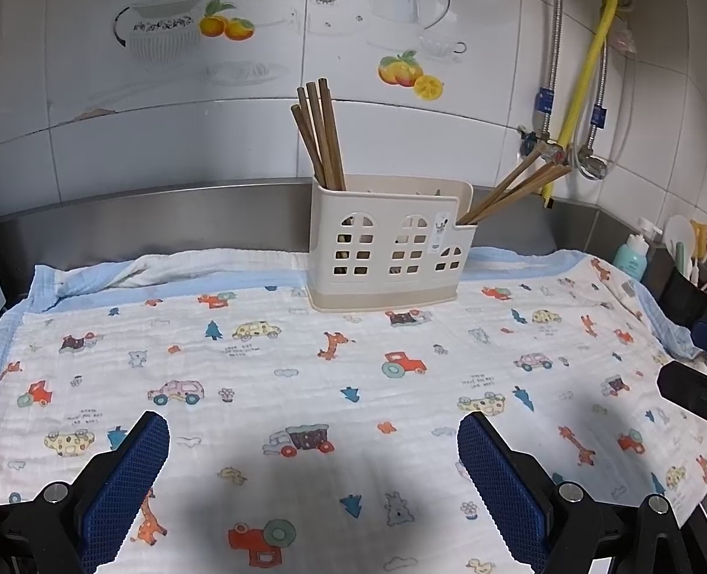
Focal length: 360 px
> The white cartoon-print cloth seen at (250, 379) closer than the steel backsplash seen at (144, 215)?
Yes
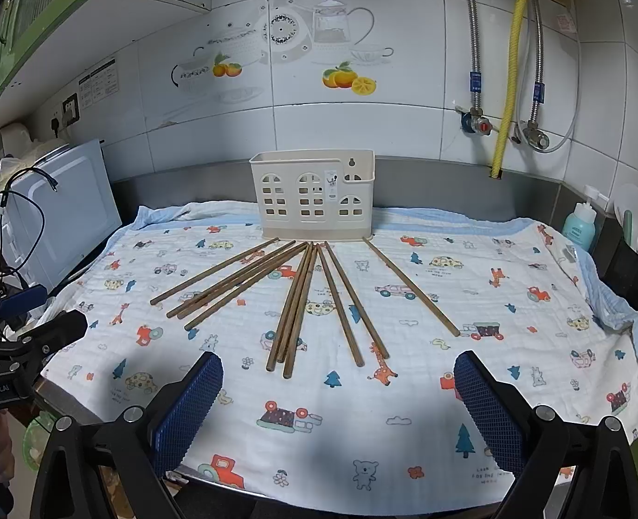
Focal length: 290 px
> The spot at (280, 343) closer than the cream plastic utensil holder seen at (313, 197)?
Yes
